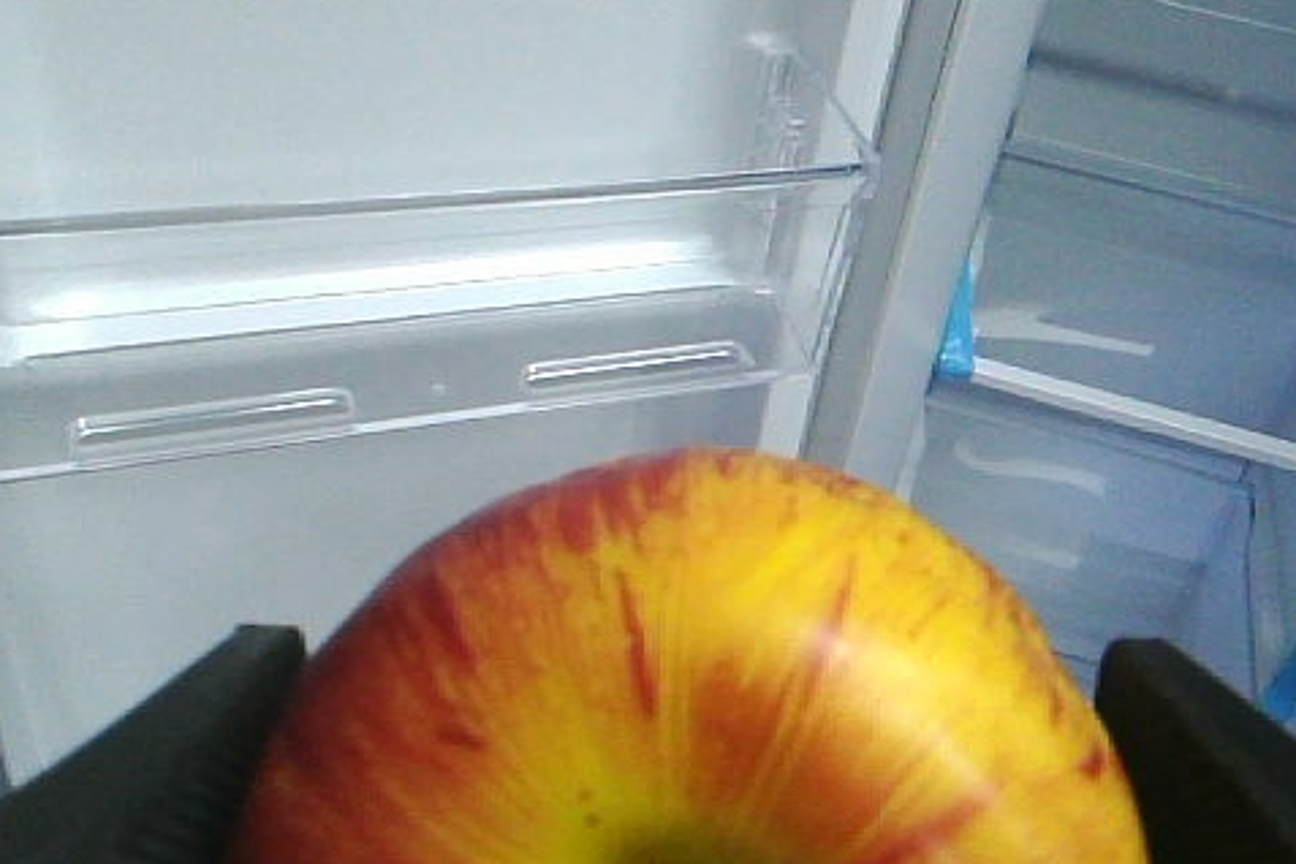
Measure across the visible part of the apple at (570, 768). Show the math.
Real size ≈ 6.1 cm
Endpoints: (259, 768), (1120, 768)
Size in pixels = 1120 - 259 = 861 px
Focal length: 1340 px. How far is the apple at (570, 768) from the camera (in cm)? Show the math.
Depth = focal length * real size / size in pixels = 1340 * 6.1 / 861 = 9.5 cm
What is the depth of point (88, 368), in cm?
41.9
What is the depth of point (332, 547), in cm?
54.4
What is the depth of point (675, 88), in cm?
46.6
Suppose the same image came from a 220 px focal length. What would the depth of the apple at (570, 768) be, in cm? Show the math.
Depth = focal length * real size / size in pixels = 220 * 6.1 / 861 = 1.6 cm
